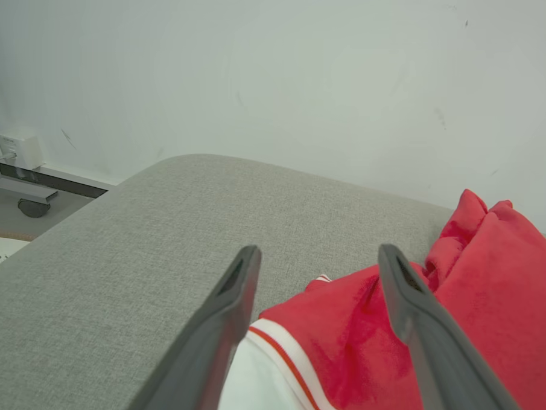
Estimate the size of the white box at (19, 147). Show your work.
Physical span: about 10.7 cm
Edge pixels: (14, 128), (26, 168)
Span in pixels = sqrt((26 - 14)^2 + (168 - 128)^2) = 42 px
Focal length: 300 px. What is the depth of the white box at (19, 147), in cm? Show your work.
Distance from the camera = focal length * physical span / span in pixels = 300 * 10.7 / 42 = 76.4 cm
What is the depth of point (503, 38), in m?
0.519
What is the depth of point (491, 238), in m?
0.234
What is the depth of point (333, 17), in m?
0.542
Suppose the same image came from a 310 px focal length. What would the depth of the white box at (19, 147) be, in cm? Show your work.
Distance from the camera = focal length * physical span / span in pixels = 310 * 10.7 / 42 = 79.0 cm
